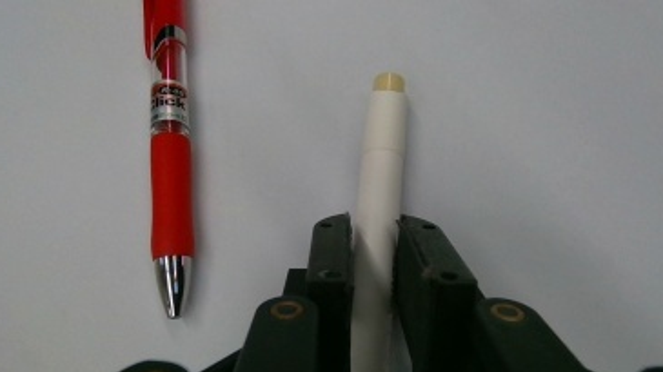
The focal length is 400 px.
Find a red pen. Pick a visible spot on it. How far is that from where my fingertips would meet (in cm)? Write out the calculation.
Where the fingertips would meet: pixel (364, 240), depth ~ 11.2 cm
Red pen: pixel (162, 153), depth ~ 11.7 cm
Ahead = object depth - fingertip depth = 11.7 - 11.2 = 0.5 cm
Right of the fingertips ~ -6.0 cm
Down from the fingertips ~ -2.6 cm
Straight-line distance = sqrt(ahead**2 + right**2 + down**2) = sqrt(0.5**2 + (-6.0)**2 + (-2.6)**2) = 6.6 cm
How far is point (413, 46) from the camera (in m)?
0.139
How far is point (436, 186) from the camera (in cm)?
12.0
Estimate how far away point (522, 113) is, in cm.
12.8
